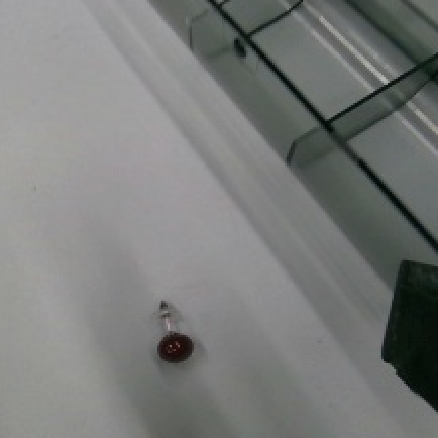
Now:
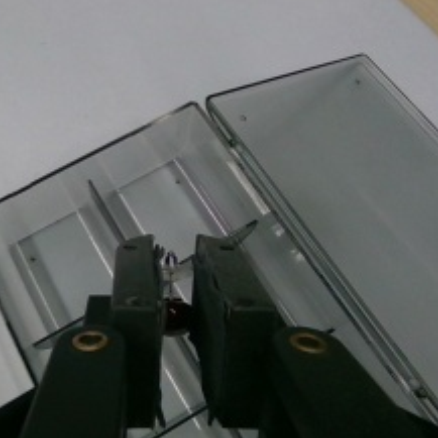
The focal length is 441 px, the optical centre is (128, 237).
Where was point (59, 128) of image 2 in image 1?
out of view
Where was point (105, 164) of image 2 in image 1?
out of view
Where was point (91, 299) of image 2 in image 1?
on the gripper
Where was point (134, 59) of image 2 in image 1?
out of view
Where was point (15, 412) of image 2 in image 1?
on the gripper
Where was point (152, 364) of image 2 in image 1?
on the gripper
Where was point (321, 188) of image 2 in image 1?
out of view
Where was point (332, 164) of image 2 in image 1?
out of view
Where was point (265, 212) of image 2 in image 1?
out of view
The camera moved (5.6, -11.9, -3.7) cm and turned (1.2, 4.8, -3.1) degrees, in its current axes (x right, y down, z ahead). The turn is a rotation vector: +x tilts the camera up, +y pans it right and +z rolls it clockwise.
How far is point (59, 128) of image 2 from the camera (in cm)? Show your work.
Same point in image 1: out of view, so can't triangulate
Depth by eye: about 26.1 cm
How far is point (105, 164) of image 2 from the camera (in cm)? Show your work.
Same point in image 1: out of view, so can't triangulate
Depth by eye: about 21.4 cm
